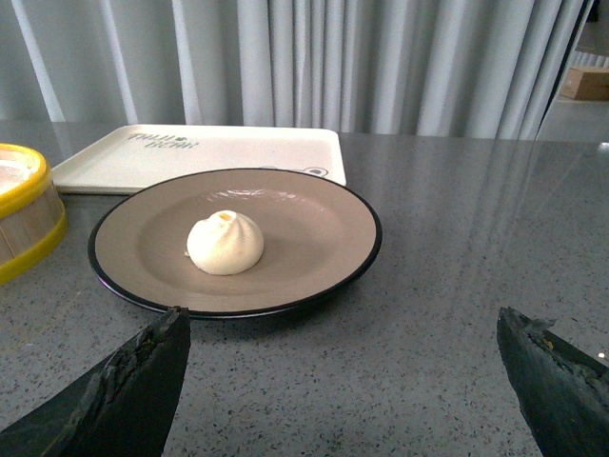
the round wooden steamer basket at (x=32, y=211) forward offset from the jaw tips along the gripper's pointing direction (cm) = 21.7
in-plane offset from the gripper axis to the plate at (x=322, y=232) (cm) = right 0.7, down 9.8
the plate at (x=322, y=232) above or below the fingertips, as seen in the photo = above
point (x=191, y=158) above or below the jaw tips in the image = above
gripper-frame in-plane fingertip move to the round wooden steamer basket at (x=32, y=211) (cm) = left 24.6, down 7.8
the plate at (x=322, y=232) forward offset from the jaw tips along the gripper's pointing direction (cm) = 21.5
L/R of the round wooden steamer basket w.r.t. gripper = left
